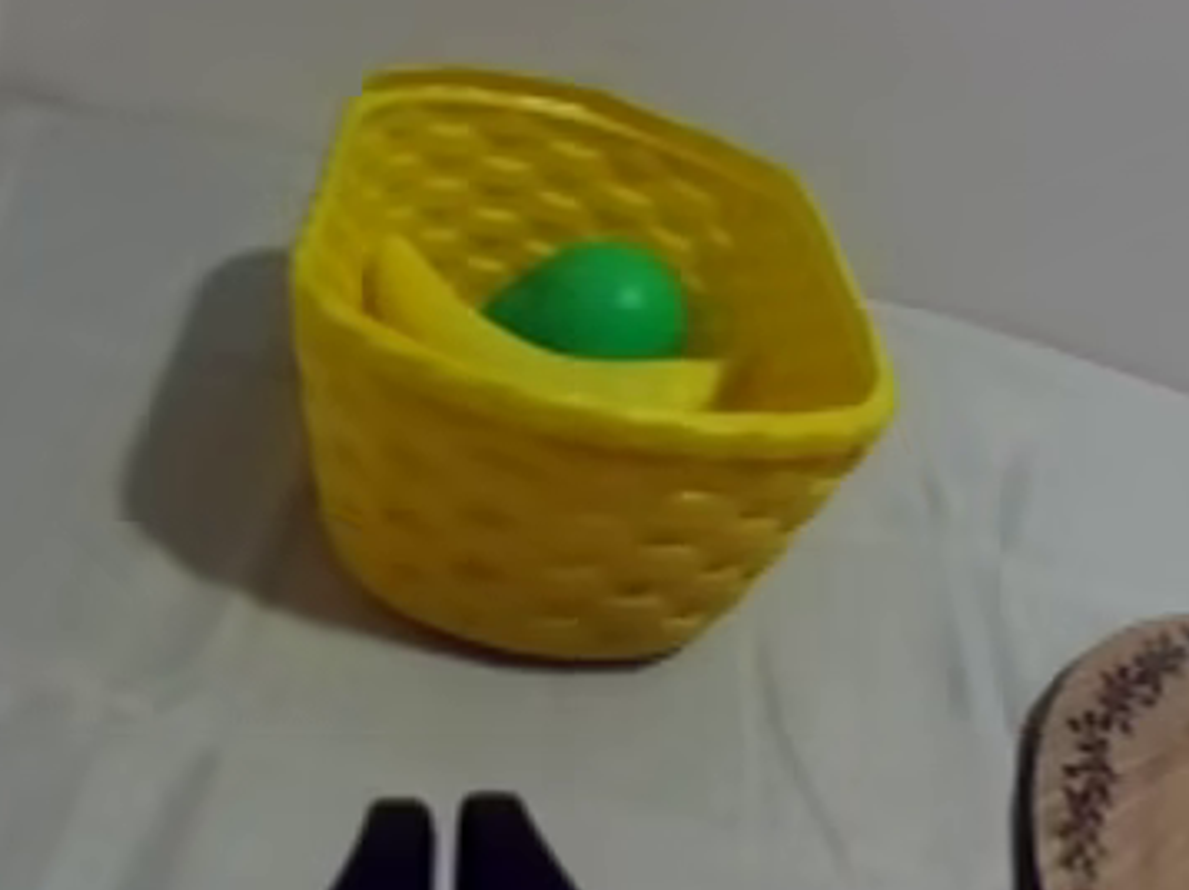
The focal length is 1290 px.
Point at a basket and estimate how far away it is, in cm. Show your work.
Pixel: (559, 523)
Edge pixels: (292, 278), (838, 477)
Span in pixels = sqrt((838 - 292)^2 + (477 - 278)^2) = 581 px
Real span ≈ 17.3 cm
Depth = focal length * real span / span in pixels = 1290 * 17.3 / 581 = 38.4 cm
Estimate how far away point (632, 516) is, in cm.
37.3
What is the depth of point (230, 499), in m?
0.464
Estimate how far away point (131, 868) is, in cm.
34.0
